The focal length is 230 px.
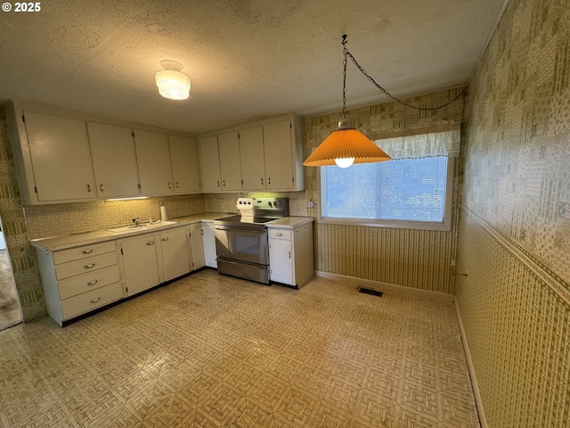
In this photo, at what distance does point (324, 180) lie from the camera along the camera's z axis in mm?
3291

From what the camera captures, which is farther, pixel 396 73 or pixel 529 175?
pixel 396 73

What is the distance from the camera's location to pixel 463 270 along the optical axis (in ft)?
7.11

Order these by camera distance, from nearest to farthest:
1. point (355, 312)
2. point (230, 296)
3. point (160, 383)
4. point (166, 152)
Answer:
1. point (160, 383)
2. point (355, 312)
3. point (230, 296)
4. point (166, 152)

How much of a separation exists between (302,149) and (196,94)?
60.5 inches

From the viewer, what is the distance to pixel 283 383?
164cm

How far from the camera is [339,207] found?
3232mm

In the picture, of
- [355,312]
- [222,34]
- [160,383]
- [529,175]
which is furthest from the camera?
[355,312]

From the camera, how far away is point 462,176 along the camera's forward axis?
7.91 ft

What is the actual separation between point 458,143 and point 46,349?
177 inches

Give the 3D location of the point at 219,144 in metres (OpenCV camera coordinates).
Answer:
(-1.09, -1.17, 3.77)

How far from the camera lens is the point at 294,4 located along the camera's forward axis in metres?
1.18

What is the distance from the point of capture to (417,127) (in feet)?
8.33

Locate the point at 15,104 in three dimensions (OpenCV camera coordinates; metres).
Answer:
(-2.63, -1.06, 2.20)

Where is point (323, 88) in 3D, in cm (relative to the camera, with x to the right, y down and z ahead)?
(40, -128, 231)

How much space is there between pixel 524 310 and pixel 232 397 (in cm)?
171

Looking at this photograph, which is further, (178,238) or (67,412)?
(178,238)

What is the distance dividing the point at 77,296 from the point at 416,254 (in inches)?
154

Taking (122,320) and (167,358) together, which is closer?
(167,358)

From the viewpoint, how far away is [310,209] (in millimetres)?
3436

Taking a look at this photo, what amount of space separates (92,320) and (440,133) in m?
4.36

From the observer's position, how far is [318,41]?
151cm

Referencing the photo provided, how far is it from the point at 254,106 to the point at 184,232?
218 centimetres
